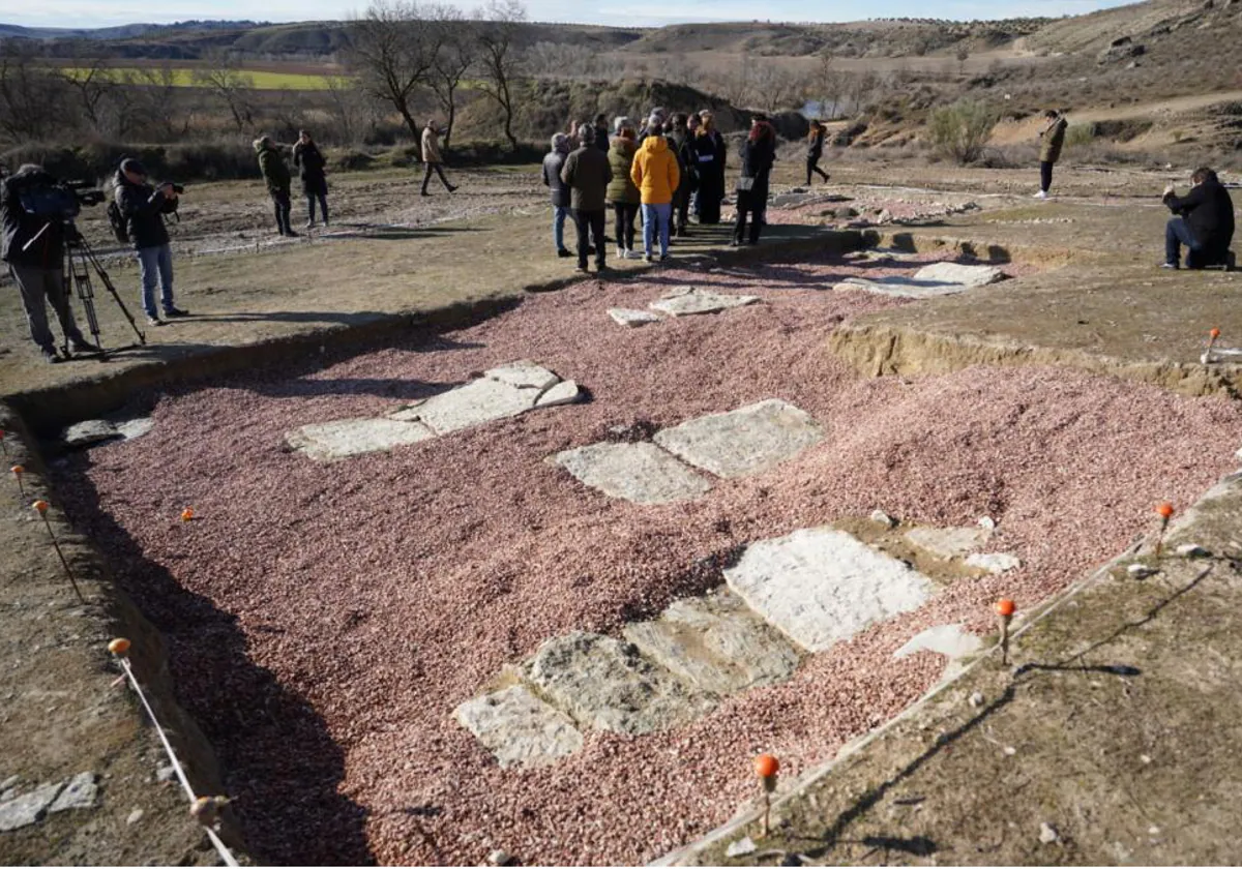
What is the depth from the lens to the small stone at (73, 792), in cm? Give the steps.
Opposite edges: (52, 802), (96, 802)
Physical size parallel to the image plane ≈ 14.0 cm
Size in pixels = 96 - 52 = 44 px
Focal length ≈ 840 px
Distance from the camera = focal length × physical size / size in pixels = 840 × 14.0 / 44 = 267.3 cm
